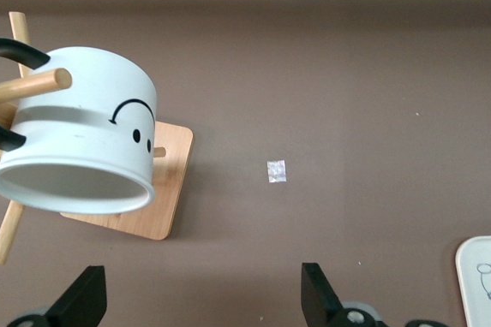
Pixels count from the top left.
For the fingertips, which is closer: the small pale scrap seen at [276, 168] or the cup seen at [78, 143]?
the cup
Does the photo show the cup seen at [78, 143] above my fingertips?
yes
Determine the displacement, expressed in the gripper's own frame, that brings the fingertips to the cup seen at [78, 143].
left: 69 mm, then up: 63 mm, then forward: 19 mm
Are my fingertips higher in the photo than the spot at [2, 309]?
yes
